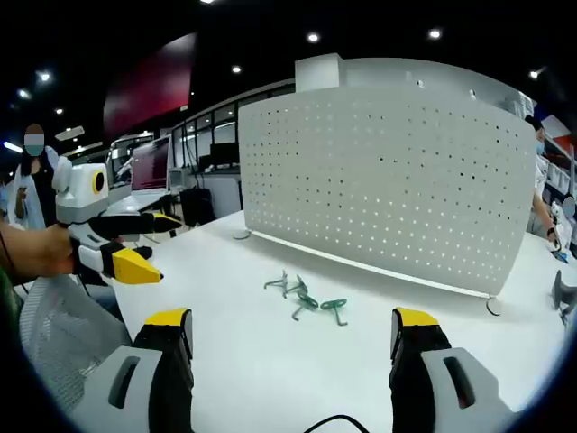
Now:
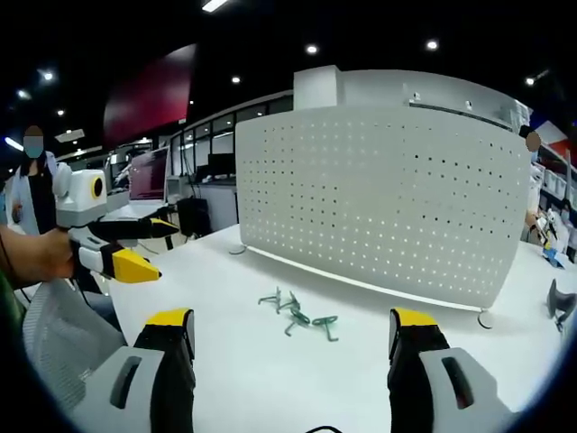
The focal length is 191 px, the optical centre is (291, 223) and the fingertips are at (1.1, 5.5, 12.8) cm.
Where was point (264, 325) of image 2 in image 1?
[270, 310]
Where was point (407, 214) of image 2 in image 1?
[414, 194]
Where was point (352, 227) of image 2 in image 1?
[360, 208]
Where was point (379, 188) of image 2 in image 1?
[386, 168]
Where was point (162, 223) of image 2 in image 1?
[165, 217]
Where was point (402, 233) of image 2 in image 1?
[411, 214]
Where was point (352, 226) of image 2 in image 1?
[360, 207]
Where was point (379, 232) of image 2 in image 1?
[387, 213]
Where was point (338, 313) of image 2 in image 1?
[347, 297]
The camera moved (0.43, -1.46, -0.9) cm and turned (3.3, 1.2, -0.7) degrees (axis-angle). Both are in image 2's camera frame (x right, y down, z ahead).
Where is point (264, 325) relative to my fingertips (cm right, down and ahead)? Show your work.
In image 1: (270, 310)
Lens distortion: too large to triangulate
Depth by eye ~ 28.8 cm
Right of the camera ~ -4.6 cm
Down from the camera ~ 17.2 cm
Offset = (right, down, depth) - fingertips = (-4.6, 17.2, 28.8) - (1.1, 5.5, 12.8) = (-5.7, 11.7, 16.0) cm
Would the fingertips close on that exact spot? no
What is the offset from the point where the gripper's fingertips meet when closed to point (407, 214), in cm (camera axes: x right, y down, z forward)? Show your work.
In image 1: (414, 194)
Lens distortion: too large to triangulate
Depth by eye ~ 29.8 cm
Right of the camera ~ 20.8 cm
Down from the camera ~ -1.6 cm
Offset = (right, down, depth) - fingertips = (20.8, -1.6, 29.8) - (1.1, 5.5, 12.8) = (19.7, -7.1, 17.0) cm
Would the fingertips close on that exact spot? no
